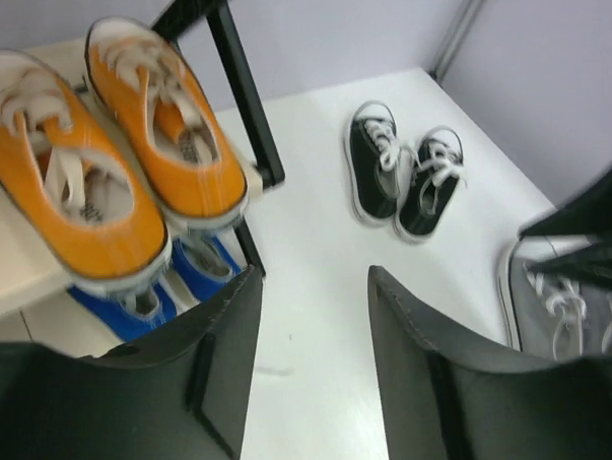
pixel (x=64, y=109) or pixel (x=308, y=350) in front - Pixel (x=64, y=109).
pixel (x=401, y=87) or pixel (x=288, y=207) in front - Pixel (x=288, y=207).
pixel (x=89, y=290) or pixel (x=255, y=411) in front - Pixel (x=89, y=290).
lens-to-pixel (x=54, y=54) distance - 0.376 m.
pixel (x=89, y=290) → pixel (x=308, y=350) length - 0.309 m.
